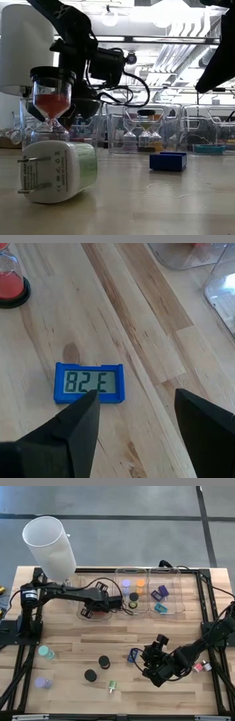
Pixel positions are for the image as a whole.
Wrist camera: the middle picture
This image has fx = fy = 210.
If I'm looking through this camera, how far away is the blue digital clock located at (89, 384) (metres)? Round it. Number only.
0.19

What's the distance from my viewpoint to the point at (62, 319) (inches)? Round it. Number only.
9

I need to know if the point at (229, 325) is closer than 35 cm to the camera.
yes

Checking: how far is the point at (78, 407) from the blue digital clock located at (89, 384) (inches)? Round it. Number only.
4

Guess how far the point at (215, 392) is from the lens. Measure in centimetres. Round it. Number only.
23

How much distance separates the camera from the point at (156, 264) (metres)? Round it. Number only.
0.29

